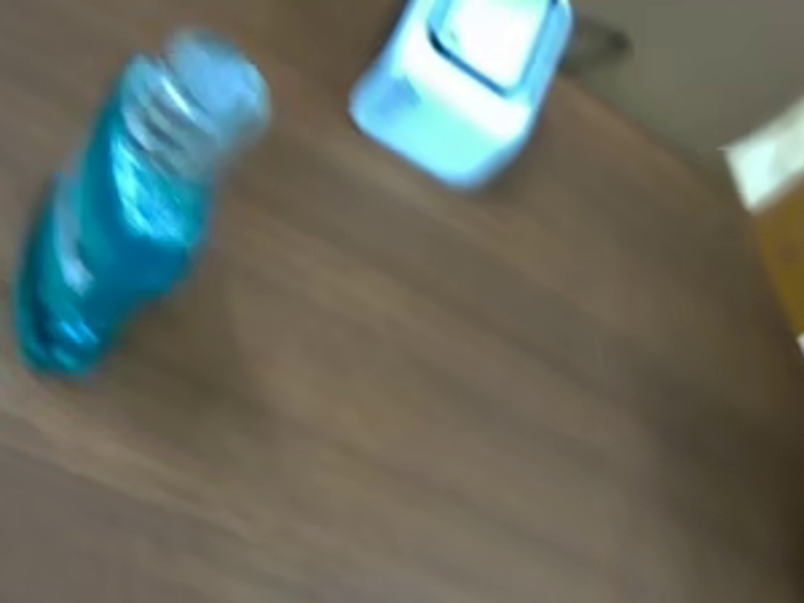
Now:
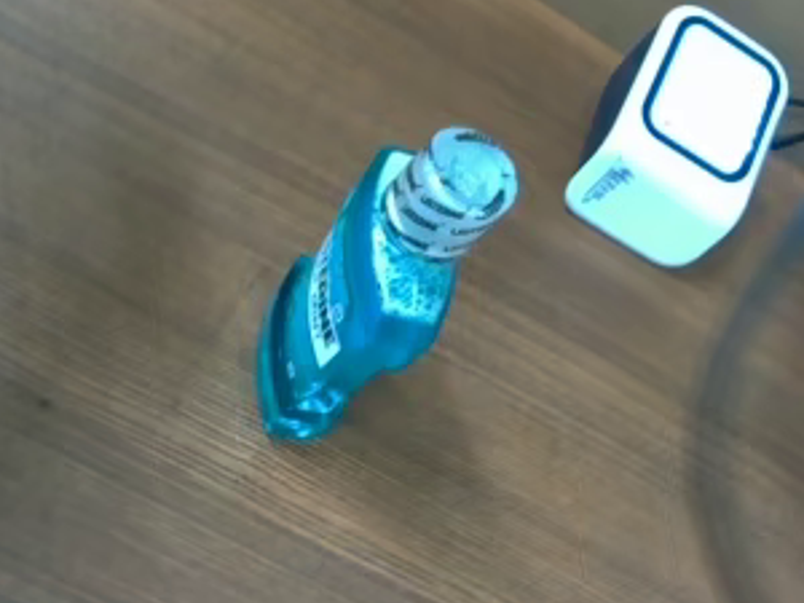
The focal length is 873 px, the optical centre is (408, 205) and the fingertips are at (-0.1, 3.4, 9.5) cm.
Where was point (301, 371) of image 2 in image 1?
[56, 297]
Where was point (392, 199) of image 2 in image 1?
[132, 111]
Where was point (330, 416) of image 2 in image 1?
[96, 345]
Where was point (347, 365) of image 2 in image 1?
[99, 290]
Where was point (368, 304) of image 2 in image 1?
[115, 223]
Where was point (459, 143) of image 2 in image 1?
[200, 51]
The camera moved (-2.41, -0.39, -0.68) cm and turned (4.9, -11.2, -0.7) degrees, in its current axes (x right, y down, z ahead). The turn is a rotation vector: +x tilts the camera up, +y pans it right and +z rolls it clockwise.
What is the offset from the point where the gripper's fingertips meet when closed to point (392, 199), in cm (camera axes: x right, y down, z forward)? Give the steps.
Same point in image 1: (132, 111)
Lens distortion: small
Corrected for the turn = (132, 111) rotated by (-4.9, 11.2, 0.7) degrees = (313, 186)
Disparity in x = 313 - 392 = -79 px
Pixels from centre = 313 - 408 = -95 px
Depth = (focal length · move right - pixels from centre · move ahead) / disparity = (873 · (-2.41) - (-95) · (-0.68)) / (-79) = (-2103.93 - 64.6) / (-79) = -2168.53 / (-79) = 27.4 cm
Right of the camera = (x - centre x) · depth / focal length = (392 - 408) · 27.4 / 873 = -0.5 cm
Down from the camera = (y - centre y) · depth / focal length = (199 - 205) · 27.4 / 873 = -0.2 cm
From the fingertips = (right, down, depth) - fingertips = (-0.5, -0.2, 27.4) - (-0.1, 3.4, 9.5) = (-0.4, -3.6, 17.9) cm
Would closing now pinch that exact spot? no
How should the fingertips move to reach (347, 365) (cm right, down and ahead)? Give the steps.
Same point in image 1: (99, 290)
Lens distortion: small
Corrected for the turn = (99, 290) rotated by (-4.9, 11.2, 0.7) degrees = (277, 358)
Disparity in x = 277 - 347 = -70 px
Pixels from centre = 277 - 408 = -131 px
Depth = (focal length · move right - pixels from centre · move ahead) / disparity = (873 · (-2.41) - (-131) · (-0.68)) / (-70) = (-2103.93 - 89.08) / (-70) = -2193.01 / (-70) = 31.3 cm
Right of the camera = (x - centre x) · depth / focal length = (347 - 408) · 31.3 / 873 = -2.2 cm
Down from the camera = (y - centre y) · depth / focal length = (365 - 205) · 31.3 / 873 = 5.7 cm
From the fingertips = (right, down, depth) - fingertips = (-2.2, 5.7, 31.3) - (-0.1, 3.4, 9.5) = (-2.1, 2.3, 21.8) cm
Would closing now pinch that exact spot? no
